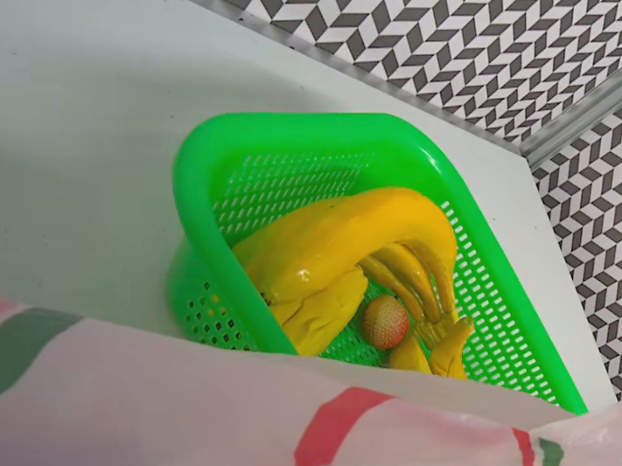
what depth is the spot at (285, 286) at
~0.36 metres

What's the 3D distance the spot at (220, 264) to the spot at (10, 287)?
~0.11 metres

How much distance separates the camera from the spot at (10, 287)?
~0.37 metres

